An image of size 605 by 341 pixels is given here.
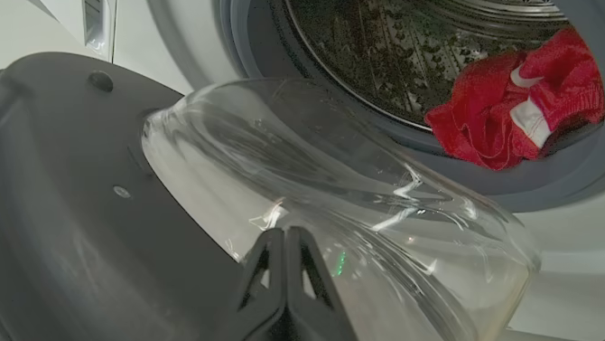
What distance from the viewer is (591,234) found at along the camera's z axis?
40.5 cm

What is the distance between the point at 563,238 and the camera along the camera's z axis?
16.77 inches

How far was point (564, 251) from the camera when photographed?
439mm

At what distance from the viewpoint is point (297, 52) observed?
416 millimetres

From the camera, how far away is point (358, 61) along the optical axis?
0.47 metres

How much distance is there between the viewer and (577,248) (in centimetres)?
42.8

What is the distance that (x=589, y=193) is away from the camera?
1.199ft
